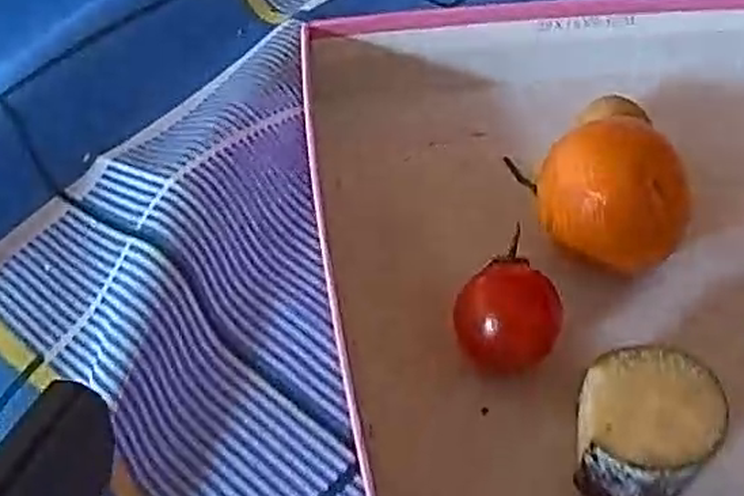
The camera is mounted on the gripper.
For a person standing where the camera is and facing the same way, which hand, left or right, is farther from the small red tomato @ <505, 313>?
left
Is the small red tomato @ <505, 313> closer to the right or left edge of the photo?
right
